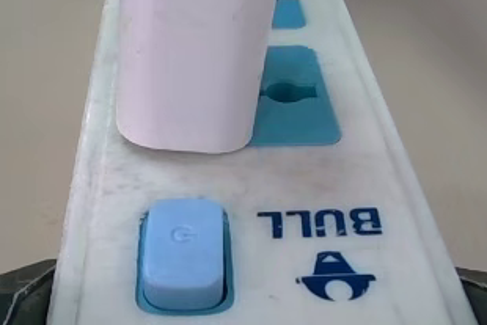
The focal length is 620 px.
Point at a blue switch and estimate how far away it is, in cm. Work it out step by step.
Location: (179, 256)
Opposite edges: (139, 255), (228, 255)
Size in the image = 228 - 139 = 89 px
Physical size: about 1.1 cm
Distance from the camera = focal length * physical size / size in the image = 620 * 1.1 / 89 = 7.7 cm
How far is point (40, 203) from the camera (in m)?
0.144
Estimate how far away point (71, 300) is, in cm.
7.9
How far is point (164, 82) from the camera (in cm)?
9.0
